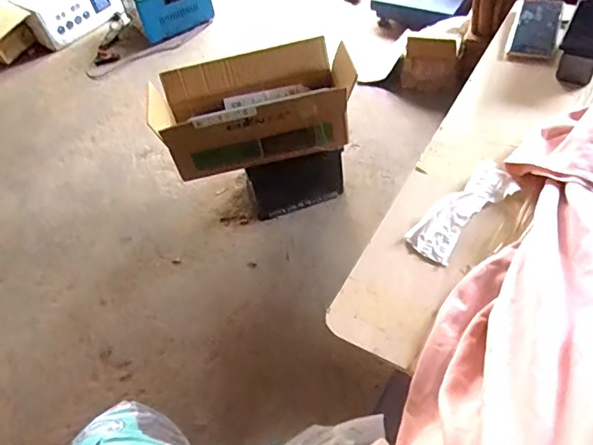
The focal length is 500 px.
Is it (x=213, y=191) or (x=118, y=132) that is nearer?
(x=213, y=191)

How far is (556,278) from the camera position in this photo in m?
0.513

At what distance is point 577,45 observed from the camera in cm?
72.8

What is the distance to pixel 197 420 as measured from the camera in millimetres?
976

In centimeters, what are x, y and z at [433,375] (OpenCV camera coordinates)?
(14.1, 15.8, 51.3)

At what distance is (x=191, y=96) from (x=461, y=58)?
2.387ft

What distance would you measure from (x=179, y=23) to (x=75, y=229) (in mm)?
807

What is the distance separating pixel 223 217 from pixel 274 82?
360 mm

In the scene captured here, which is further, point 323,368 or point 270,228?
point 270,228

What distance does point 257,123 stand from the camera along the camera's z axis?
0.983 m

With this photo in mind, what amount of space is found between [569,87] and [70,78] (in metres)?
1.590

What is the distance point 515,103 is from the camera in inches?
29.59

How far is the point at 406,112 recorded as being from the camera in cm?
137.6

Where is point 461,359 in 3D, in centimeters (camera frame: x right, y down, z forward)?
(16.2, 13.5, 49.1)

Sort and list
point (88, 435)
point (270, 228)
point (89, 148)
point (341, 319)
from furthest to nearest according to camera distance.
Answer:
1. point (89, 148)
2. point (270, 228)
3. point (88, 435)
4. point (341, 319)

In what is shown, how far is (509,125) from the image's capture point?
72.7cm

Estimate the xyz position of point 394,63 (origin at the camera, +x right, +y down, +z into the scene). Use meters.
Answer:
(0.282, -0.457, 1.432)

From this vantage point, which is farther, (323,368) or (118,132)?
(118,132)

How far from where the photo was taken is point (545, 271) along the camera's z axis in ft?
1.706

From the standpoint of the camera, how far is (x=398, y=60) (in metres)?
1.388

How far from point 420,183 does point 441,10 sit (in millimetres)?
1017

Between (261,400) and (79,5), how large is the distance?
4.756 feet

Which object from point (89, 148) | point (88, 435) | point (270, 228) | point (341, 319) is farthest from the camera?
point (89, 148)
